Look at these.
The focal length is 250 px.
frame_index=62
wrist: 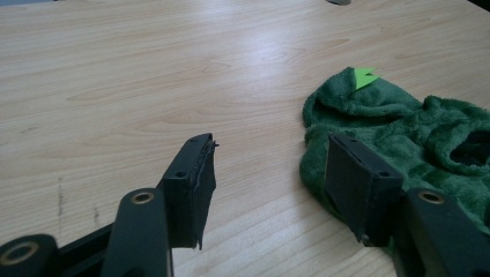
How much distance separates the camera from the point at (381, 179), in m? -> 0.068 m.
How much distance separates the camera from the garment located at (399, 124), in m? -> 0.215 m.
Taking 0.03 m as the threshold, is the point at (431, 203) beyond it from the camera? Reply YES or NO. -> YES.
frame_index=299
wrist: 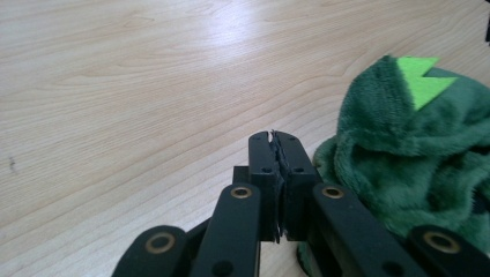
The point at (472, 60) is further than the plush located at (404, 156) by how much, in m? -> 0.165 m.
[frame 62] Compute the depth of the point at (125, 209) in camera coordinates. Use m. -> 0.063 m.
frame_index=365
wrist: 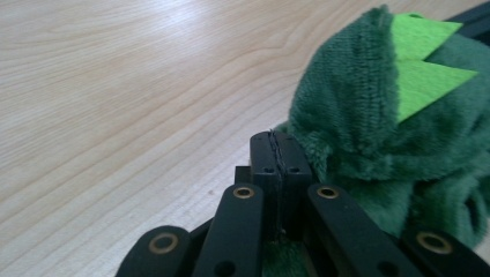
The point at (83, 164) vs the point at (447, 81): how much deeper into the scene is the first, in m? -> 0.043 m.
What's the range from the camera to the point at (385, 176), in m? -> 0.087 m.
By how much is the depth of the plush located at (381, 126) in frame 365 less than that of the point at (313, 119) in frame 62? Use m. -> 0.135 m.
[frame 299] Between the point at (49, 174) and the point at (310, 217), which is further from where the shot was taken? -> The point at (49, 174).
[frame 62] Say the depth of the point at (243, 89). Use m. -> 0.252 m.
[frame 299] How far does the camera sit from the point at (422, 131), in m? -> 0.136 m.
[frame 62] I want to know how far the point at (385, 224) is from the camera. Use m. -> 0.071 m.
